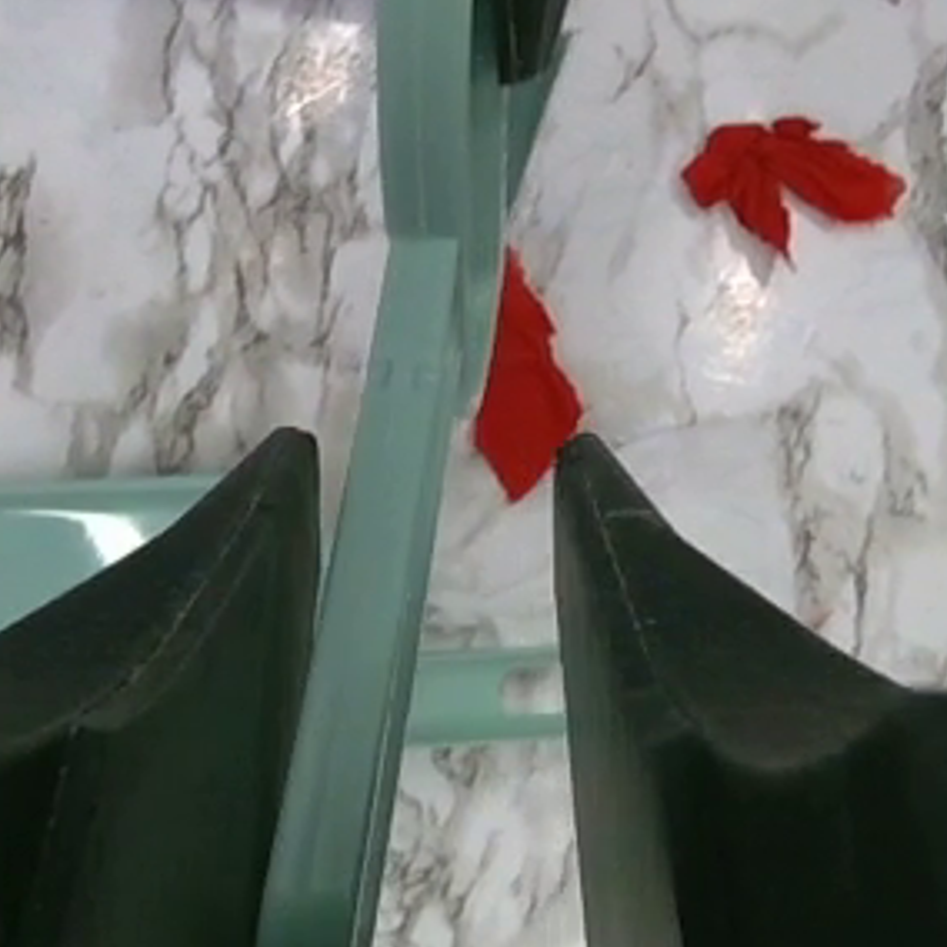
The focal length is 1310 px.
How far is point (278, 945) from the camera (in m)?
0.11
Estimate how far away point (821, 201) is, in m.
0.45
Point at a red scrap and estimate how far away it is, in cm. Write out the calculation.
Pixel: (745, 168)
Edges: (715, 134), (849, 222)
Size in pixels = sqrt((849 - 715)^2 + (222 - 134)^2) = 160 px
Actual size ≈ 5.5 cm
Distance from the camera = focal length * actual size / size in pixels = 1310 * 5.5 / 160 = 45.0 cm
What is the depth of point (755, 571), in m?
0.42
